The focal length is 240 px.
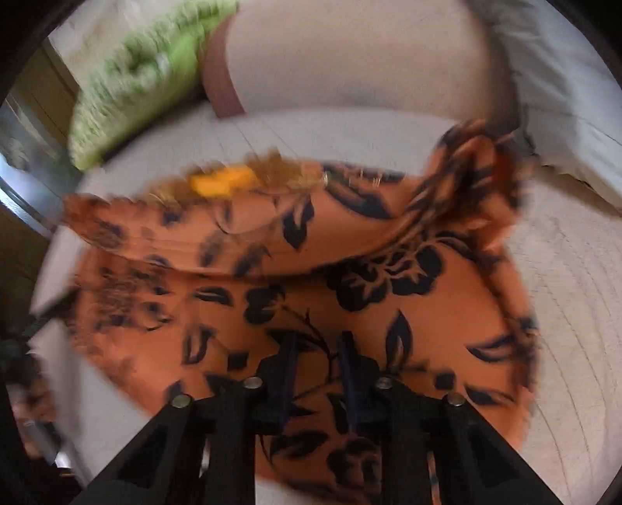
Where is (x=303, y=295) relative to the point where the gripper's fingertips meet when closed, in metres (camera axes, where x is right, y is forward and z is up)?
(-0.008, 0.009, 0.024)

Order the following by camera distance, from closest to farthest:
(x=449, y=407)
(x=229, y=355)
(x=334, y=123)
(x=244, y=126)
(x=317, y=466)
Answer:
(x=449, y=407)
(x=317, y=466)
(x=229, y=355)
(x=334, y=123)
(x=244, y=126)

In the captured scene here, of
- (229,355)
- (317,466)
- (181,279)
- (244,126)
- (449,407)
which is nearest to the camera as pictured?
(449,407)

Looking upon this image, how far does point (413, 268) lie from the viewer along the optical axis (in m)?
0.134

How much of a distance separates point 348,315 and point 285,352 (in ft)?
0.143

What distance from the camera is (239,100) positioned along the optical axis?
0.303 metres

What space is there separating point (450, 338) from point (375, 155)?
7.36 inches

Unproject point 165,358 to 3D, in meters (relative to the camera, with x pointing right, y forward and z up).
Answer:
(-0.100, 0.130, -0.056)

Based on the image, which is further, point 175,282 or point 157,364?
point 175,282

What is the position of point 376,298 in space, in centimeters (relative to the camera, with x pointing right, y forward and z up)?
(3.4, 13.2, -1.4)

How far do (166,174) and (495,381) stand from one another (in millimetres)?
435

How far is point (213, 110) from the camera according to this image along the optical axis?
0.362 meters

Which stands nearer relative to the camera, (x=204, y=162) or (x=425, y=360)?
(x=425, y=360)

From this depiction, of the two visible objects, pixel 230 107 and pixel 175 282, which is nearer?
pixel 175 282

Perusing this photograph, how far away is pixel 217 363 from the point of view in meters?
0.125

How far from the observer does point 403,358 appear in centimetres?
11.4

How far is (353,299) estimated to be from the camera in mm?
133

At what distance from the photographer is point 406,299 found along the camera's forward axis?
0.128 metres

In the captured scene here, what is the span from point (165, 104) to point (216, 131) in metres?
0.135

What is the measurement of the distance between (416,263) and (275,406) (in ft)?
0.360

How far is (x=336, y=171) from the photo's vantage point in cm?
18.8

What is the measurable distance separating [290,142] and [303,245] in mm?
185

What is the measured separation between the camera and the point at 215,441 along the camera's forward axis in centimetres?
5.1

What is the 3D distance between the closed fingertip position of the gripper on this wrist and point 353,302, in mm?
29

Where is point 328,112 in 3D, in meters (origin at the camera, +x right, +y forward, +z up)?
(0.018, 0.284, 0.230)

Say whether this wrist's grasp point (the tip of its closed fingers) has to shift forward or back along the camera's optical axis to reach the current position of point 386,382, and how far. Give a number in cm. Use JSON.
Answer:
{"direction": "back", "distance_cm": 5.1}

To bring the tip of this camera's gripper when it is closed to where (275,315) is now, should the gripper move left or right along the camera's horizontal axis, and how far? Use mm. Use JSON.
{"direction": "left", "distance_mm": 24}
